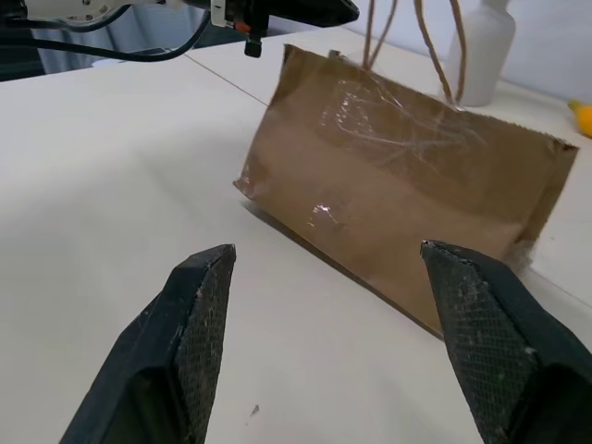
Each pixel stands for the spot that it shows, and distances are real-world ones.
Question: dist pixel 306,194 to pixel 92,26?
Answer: around 20.9 cm

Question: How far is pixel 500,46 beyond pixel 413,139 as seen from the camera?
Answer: around 25.1 cm

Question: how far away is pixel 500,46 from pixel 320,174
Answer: around 39.1 cm

